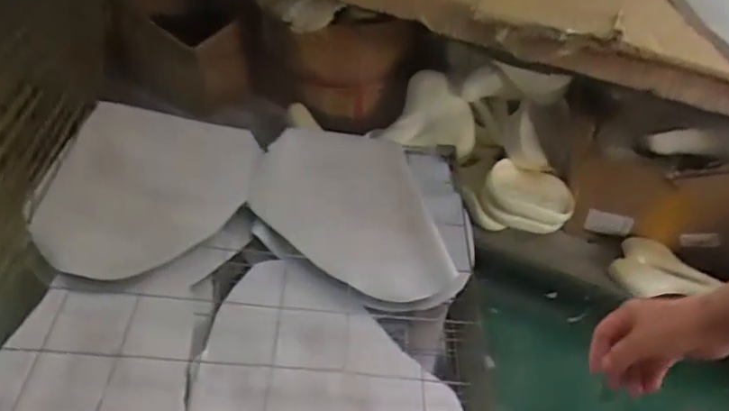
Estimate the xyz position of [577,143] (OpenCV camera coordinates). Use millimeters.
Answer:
(452, -131, 1234)

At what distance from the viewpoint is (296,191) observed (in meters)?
1.018

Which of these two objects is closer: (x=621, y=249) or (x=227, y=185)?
(x=227, y=185)

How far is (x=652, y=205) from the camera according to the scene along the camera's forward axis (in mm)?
1304

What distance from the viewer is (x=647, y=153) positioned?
1.190 metres

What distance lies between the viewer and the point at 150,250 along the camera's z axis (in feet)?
3.031

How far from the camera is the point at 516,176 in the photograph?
1.275m

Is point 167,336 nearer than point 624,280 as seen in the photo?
Yes

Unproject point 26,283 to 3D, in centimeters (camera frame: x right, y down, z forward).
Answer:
(-49.3, 11.4, 84.9)

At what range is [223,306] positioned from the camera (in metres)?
0.809

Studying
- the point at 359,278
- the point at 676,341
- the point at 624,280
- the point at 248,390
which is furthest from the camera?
the point at 624,280

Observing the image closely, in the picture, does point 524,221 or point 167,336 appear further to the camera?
point 524,221

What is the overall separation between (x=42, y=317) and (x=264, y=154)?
16.72 inches

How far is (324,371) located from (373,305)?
0.467ft

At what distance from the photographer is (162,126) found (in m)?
1.021

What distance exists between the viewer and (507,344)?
134.2 cm

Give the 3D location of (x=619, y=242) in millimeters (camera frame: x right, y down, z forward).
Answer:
(593, 87, 1347)

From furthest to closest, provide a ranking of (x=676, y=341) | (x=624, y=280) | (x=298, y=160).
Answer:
(x=624, y=280), (x=298, y=160), (x=676, y=341)

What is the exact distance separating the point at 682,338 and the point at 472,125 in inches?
35.62

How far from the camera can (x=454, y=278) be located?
908 millimetres

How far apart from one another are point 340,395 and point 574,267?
2.522 ft

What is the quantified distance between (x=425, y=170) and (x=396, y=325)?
12.53 inches

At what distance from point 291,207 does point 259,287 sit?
214 mm
